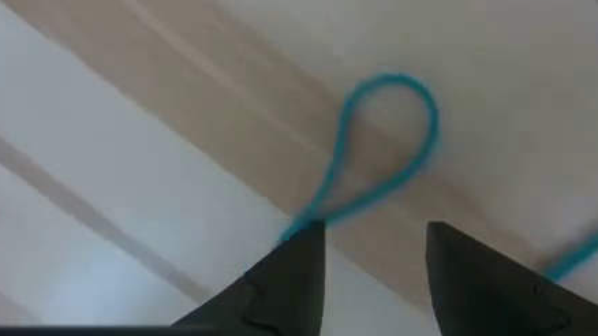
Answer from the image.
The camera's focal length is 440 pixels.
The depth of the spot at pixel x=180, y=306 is 14.9 centimeters.
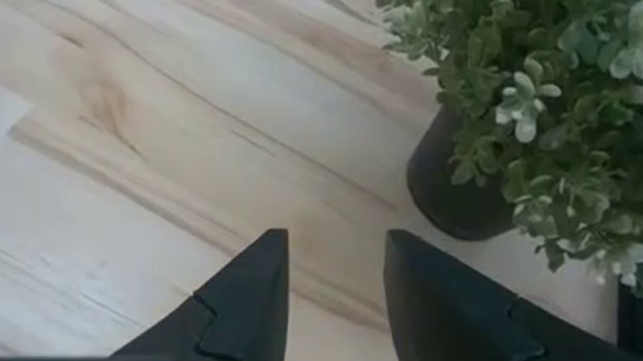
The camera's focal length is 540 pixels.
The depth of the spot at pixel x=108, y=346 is 21.4 centimeters.
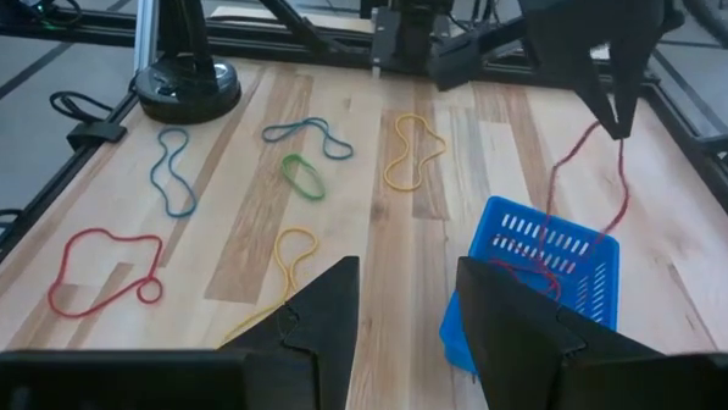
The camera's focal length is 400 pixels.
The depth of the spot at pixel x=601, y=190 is 45.3 centimeters.
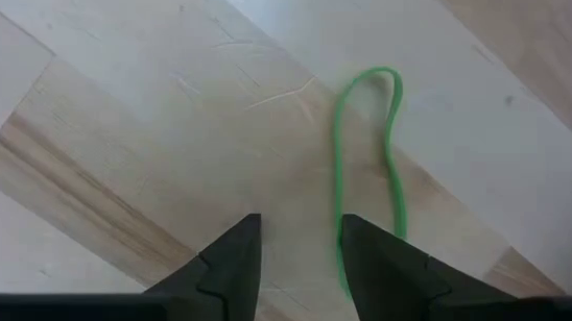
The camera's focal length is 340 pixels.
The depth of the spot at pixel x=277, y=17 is 10.3 centimeters.
